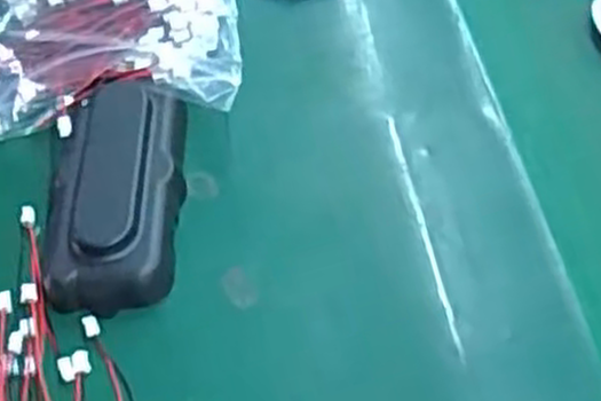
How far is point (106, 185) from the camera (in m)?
0.363
